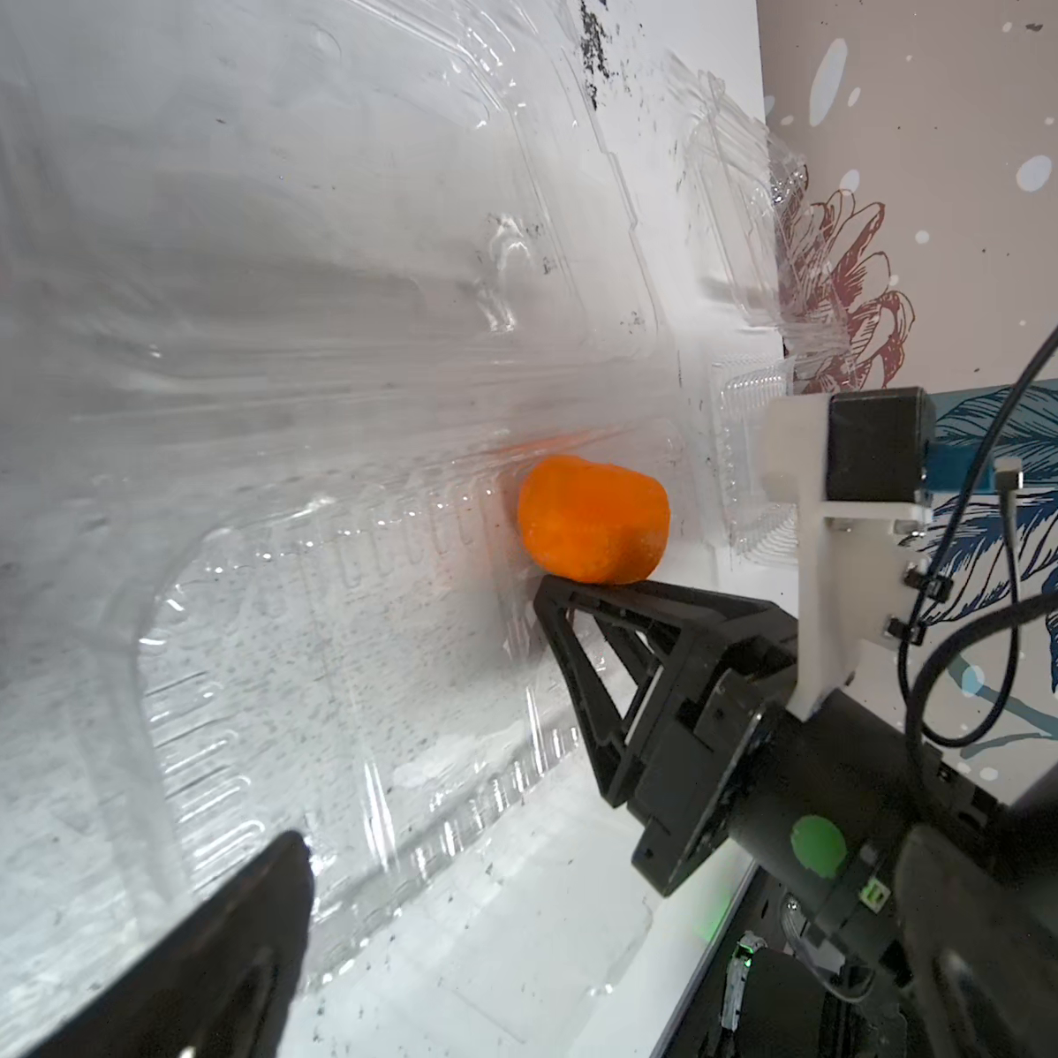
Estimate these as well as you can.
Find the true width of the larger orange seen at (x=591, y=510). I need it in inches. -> Something like 2.3 inches.
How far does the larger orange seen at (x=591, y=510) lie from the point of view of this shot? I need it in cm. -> Estimated at 21.8 centimeters.
